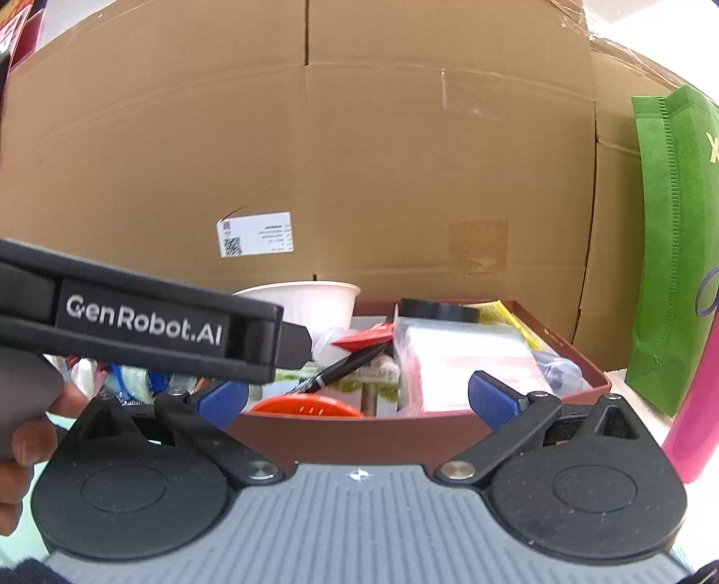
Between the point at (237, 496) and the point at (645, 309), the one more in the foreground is the point at (237, 496).
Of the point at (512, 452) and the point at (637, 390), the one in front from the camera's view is the point at (512, 452).
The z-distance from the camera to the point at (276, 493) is 52 millimeters.
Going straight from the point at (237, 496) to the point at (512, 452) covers 58 millimeters.
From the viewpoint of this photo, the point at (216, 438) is 68 millimeters away.
